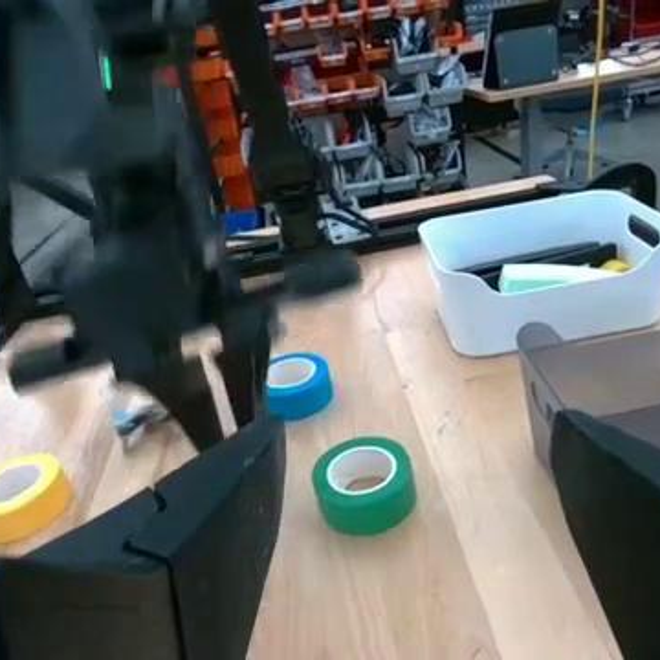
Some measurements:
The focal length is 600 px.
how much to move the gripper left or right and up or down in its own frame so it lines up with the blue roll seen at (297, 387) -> The alignment correction needed for the blue roll seen at (297, 387) in the end effector's frame is 0.058 meters to the left and 0.141 meters down.
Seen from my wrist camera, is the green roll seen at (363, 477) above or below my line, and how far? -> Estimate: 0.153 meters down.
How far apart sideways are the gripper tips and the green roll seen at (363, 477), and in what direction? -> Roughly 0.008 meters to the left for the green roll seen at (363, 477).
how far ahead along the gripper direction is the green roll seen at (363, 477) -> That'd be 0.212 meters.
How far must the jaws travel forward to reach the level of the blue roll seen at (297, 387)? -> Roughly 0.313 meters ahead of the tips.
